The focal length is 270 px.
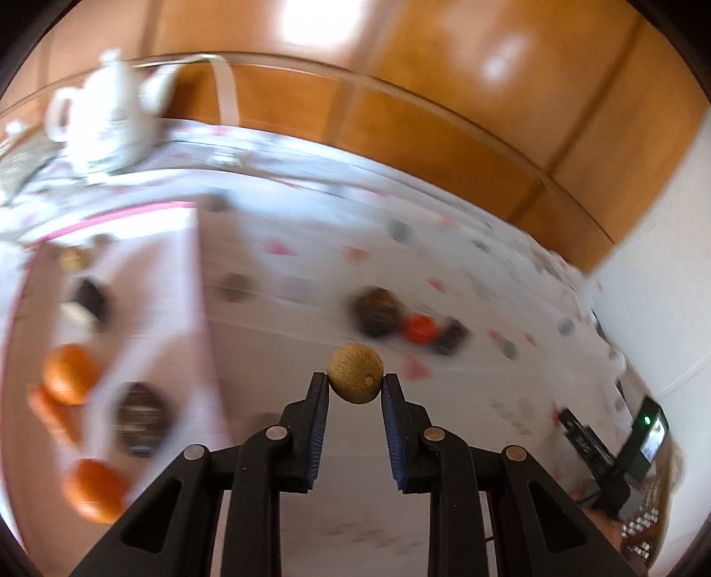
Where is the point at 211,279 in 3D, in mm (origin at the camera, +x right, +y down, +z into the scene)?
(-119, -25, 207)

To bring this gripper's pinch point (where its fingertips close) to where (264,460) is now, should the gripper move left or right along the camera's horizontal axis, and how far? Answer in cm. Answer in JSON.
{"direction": "left", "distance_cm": 2.3}

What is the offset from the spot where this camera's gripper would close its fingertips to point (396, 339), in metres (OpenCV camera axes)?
(0.039, -0.007, 0.112)

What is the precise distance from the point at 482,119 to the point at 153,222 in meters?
0.47

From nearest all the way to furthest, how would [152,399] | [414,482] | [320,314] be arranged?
[414,482], [152,399], [320,314]

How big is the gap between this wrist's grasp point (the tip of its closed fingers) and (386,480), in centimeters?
9.5

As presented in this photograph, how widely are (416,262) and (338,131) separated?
0.820ft

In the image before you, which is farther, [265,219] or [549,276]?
[549,276]

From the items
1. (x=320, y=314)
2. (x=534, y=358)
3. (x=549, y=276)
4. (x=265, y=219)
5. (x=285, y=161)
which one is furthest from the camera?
(x=549, y=276)

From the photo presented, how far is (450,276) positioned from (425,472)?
305mm

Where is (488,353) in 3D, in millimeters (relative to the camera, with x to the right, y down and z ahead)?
(151, 50, 277)

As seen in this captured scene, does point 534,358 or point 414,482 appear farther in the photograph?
point 534,358

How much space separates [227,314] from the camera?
195 mm

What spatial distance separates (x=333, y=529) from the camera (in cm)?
13.2

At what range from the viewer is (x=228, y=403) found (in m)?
0.16

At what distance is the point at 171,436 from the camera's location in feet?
0.42

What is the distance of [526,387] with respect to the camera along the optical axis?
26.9 centimetres

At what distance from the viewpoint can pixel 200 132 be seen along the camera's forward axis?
12.44 inches

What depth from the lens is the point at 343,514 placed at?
141 millimetres

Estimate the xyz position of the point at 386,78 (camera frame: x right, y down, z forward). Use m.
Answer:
(0.048, -0.337, 0.291)

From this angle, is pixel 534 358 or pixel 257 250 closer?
pixel 257 250

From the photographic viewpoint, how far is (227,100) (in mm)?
304

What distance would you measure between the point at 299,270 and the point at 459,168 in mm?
349

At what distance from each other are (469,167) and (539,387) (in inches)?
14.52

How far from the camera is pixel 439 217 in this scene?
34.5 cm

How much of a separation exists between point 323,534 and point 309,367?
121 mm

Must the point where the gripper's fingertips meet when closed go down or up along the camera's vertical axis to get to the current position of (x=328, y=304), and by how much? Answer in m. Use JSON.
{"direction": "up", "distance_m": 0.039}
